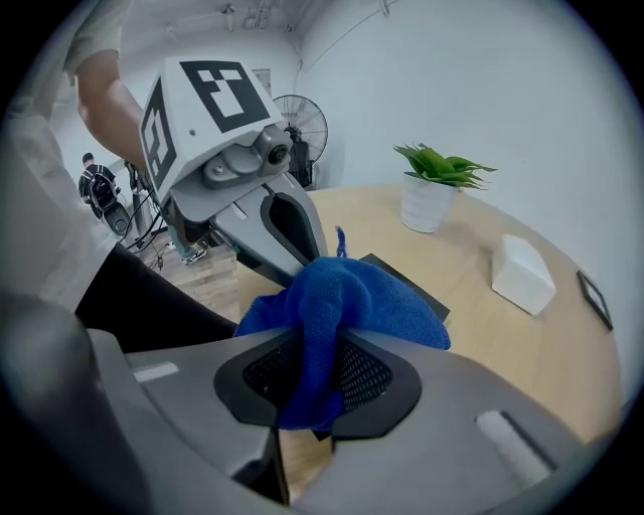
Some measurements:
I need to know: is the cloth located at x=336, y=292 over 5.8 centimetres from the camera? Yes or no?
yes
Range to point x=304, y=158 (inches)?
I'd estimate 70.7 inches.
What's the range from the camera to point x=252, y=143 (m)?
Its depth is about 0.088 metres.
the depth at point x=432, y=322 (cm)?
Roughly 9.7 centimetres.
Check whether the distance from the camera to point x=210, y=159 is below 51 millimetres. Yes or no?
no
